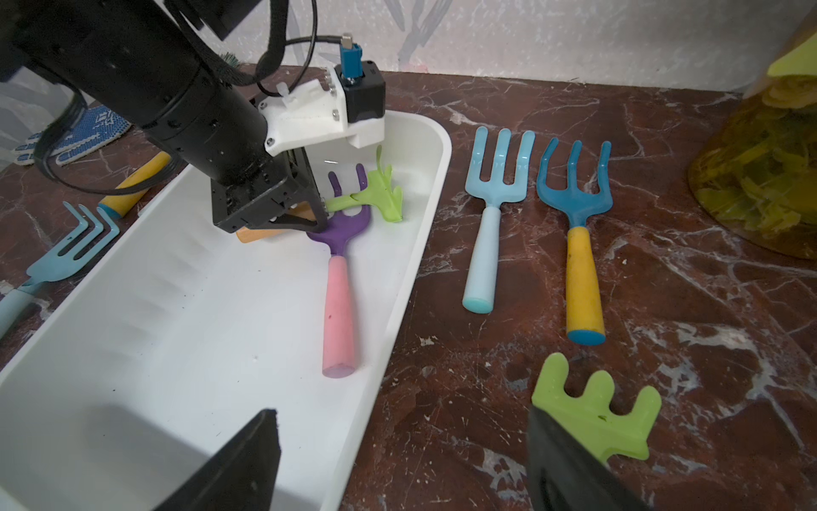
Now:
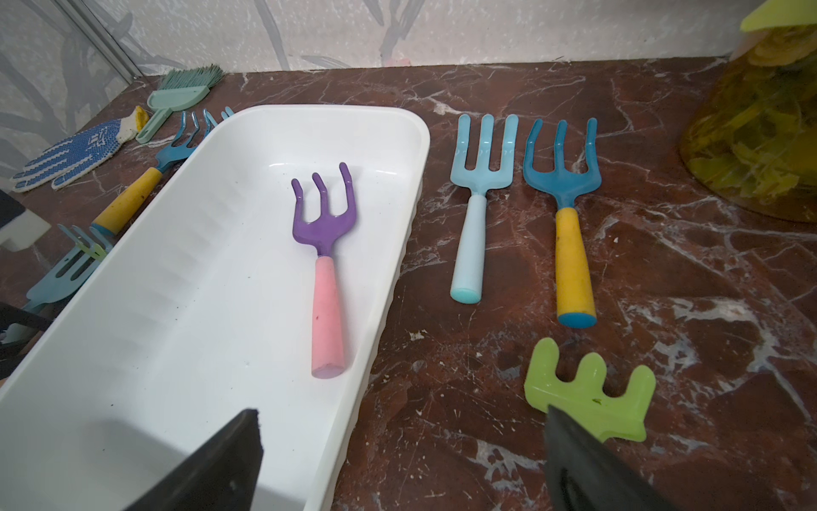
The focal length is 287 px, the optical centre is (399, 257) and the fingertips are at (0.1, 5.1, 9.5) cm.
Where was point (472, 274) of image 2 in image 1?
[485, 284]
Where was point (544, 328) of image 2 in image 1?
[552, 343]
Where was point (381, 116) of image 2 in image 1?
[402, 121]
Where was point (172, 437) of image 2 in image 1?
[175, 426]
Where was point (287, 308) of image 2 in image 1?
[297, 305]
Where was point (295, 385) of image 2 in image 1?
[305, 382]
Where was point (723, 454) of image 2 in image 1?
[721, 476]
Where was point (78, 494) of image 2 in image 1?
[79, 479]
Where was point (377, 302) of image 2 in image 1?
[391, 306]
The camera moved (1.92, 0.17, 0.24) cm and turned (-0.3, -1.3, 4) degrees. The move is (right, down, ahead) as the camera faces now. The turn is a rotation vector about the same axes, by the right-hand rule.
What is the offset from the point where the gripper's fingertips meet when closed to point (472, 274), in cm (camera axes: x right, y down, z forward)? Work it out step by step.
Same point in image 1: (485, 284)
Lens distortion: small
Without the rotation = (485, 284) rotated by (0.3, 1.3, -4) degrees = (494, 276)
Shift in x = 494 - 472 = 22 px
Pixels from centre = 494 - 399 = 95 px
Depth = (focal length * move right - pixels from centre * move ahead) / shift = (287 * 1.92 - 95 * 0.24) / 22 = (551.04 - 22.8) / 22 = 528.24 / 22 = 24.0 cm
Right of the camera = (x - centre x) * depth / focal length = (472 - 399) * 24.0 / 287 = 6.1 cm
Down from the camera = (y - centre y) * depth / focal length = (274 - 257) * 24.0 / 287 = 1.4 cm
From the fingertips = (right, down, depth) - fingertips = (6.1, 1.4, 24.0) - (0.1, 5.1, 9.5) = (6.0, -3.7, 14.5) cm
Between the fingers? no
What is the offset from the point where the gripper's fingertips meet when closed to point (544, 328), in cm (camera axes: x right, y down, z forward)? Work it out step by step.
Same point in image 1: (552, 343)
Lens distortion: small
Without the rotation = (552, 343) rotated by (0.3, 1.3, -4) degrees = (566, 331)
Shift in x = 566 - 544 = 22 px
Pixels from centre = 566 - 399 = 167 px
Depth = (focal length * move right - pixels from centre * move ahead) / shift = (287 * 1.92 - 167 * 0.24) / 22 = (551.04 - 40.08) / 22 = 510.96 / 22 = 23.2 cm
Right of the camera: about 11.7 cm
Down from the camera: about 5.4 cm
From the fingertips = (right, down, depth) - fingertips = (11.7, 5.4, 23.2) - (0.1, 5.1, 9.5) = (11.6, 0.3, 13.7) cm
Between the fingers? no
